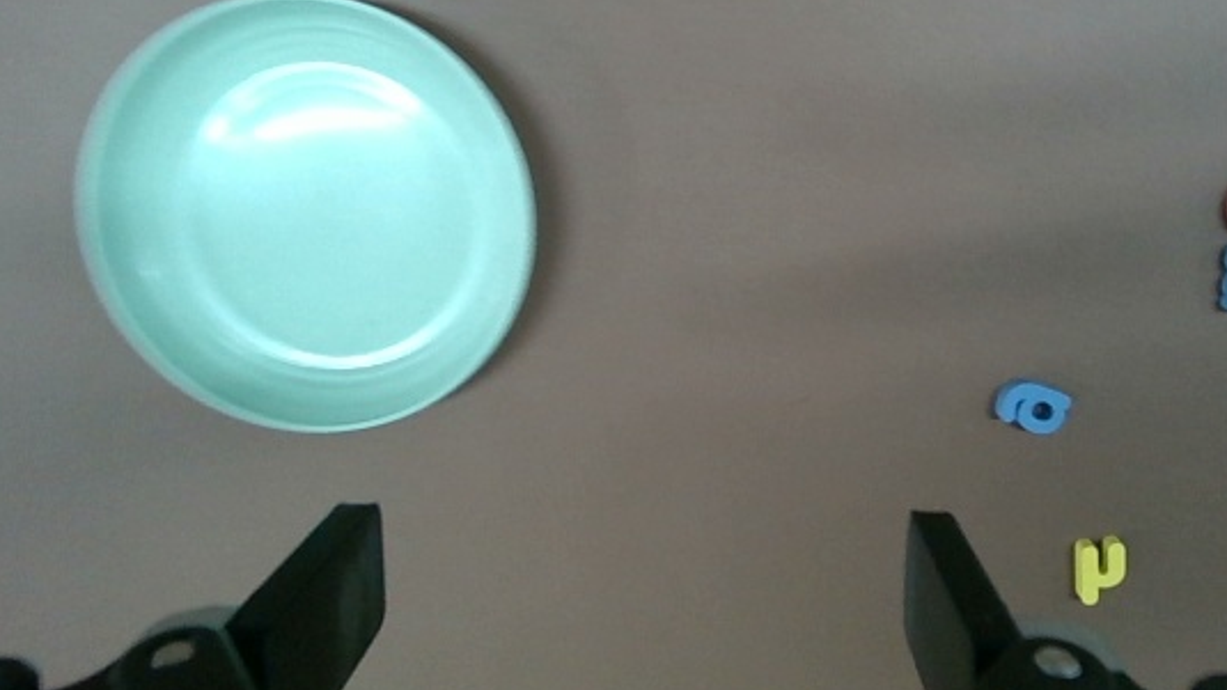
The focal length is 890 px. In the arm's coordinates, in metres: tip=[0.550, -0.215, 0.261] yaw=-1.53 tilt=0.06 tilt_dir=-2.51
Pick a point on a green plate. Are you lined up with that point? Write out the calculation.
Green plate: at (306, 209)
Going straight down, the gripper lands at: (661, 270)
Gap right in the image ≈ -0.165 m
Gap up in the image ≈ 0.035 m
Image right, in the arm's axes = (cos(yaw), sin(yaw)) = (cos(-1.53), sin(-1.53)) = (0.041, -0.999)
Image up, in the arm's axes = (-sin(yaw), cos(yaw)) = (0.999, 0.041)
Move = gap right * image right + gap up * image up = -0.165 * (0.041, -0.999) + 0.035 * (0.999, 0.041) = (0.028, 0.166) m
Goal = tip + move = (0.550, -0.215) + (0.028, 0.166) = (0.578, -0.049) m
Distance to move = sqrt(0.028^2 + 0.166^2) = 0.168 m
Lined up (within 0.02 m)? 0.168 >= 0.02, so no
